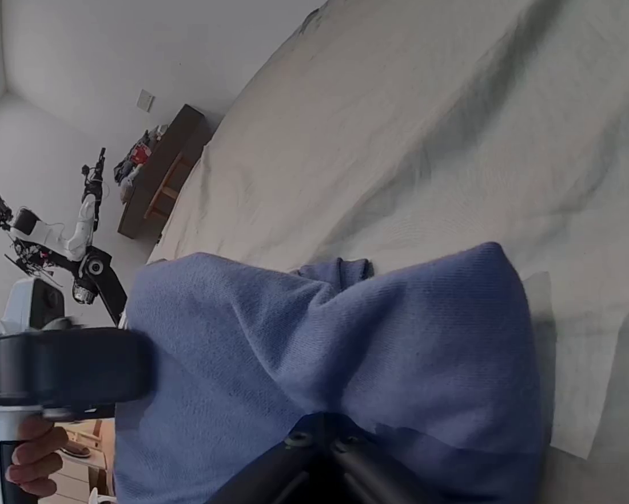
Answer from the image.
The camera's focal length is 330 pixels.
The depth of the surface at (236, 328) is 12.0 cm.
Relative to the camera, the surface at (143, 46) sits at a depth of 137.4 cm.
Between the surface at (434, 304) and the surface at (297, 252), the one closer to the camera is the surface at (434, 304).
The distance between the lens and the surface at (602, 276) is 6.8 cm.
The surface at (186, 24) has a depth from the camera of 124.8 cm.
